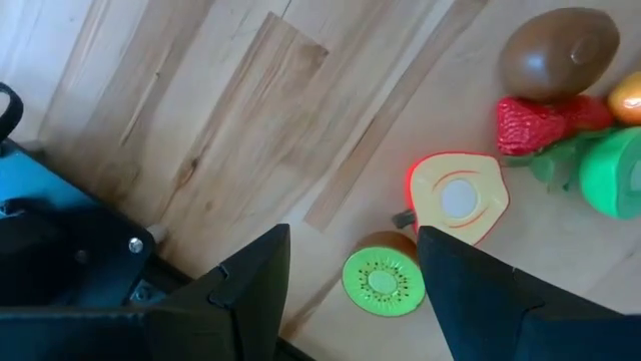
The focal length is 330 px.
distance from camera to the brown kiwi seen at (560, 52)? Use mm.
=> Approx. 156 millimeters.
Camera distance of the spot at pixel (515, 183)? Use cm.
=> Approx. 19.8 centimeters.
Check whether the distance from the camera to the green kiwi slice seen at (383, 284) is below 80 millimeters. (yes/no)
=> No.
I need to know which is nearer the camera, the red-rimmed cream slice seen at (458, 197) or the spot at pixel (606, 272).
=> The red-rimmed cream slice seen at (458, 197).
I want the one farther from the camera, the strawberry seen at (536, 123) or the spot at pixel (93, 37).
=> The spot at pixel (93, 37).
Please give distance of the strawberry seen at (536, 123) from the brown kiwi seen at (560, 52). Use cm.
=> Approx. 3.5 centimeters.
